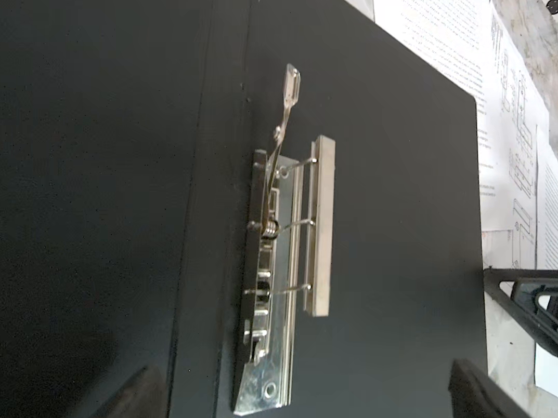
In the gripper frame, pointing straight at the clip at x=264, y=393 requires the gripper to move down.
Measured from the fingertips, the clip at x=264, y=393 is 53 mm away.
